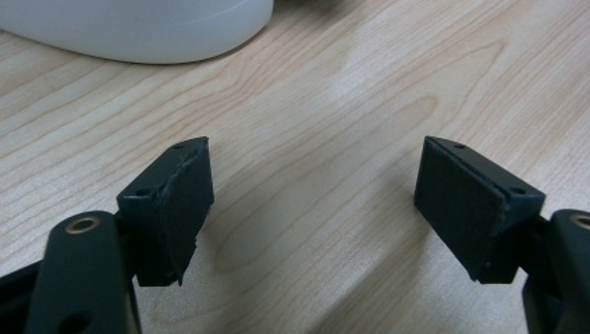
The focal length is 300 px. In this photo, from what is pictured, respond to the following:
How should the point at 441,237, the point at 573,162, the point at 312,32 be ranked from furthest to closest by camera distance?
the point at 312,32 > the point at 573,162 > the point at 441,237

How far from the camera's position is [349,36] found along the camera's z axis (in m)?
0.138

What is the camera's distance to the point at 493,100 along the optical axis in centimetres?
12.3

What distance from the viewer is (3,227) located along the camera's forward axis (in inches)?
3.90

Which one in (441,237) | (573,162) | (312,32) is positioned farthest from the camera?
(312,32)

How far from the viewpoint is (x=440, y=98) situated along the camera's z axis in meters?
0.123

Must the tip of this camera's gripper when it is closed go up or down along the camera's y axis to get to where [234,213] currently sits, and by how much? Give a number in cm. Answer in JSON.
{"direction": "down", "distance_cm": 2.0}

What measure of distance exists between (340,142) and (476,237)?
57 mm

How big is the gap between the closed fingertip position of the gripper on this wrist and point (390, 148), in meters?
0.032

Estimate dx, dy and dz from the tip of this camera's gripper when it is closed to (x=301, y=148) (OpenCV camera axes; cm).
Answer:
(-0.2, -0.2, 0.5)

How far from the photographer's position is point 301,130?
0.116 metres

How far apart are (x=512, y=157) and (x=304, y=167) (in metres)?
0.078

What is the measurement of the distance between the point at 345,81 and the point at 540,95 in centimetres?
8.1

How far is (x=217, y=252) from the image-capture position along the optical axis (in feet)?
0.316

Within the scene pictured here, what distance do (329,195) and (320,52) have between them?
0.220ft

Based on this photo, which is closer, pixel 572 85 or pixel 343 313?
pixel 343 313

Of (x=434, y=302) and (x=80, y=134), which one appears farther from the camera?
(x=80, y=134)

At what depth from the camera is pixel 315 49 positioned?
134mm

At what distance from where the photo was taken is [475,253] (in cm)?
7.1

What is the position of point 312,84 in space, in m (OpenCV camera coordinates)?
(0.007, -0.035, 0.126)

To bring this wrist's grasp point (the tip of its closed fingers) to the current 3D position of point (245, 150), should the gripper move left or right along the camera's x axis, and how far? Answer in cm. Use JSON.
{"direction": "left", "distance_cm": 2.3}

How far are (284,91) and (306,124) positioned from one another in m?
0.018

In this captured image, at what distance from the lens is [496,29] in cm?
14.0

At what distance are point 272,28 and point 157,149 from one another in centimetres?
7.6

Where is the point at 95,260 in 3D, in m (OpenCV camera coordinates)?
(-0.036, 0.017, 0.053)

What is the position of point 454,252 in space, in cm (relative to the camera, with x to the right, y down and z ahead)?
(4.2, 2.2, 7.9)

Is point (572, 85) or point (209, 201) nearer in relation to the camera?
point (209, 201)
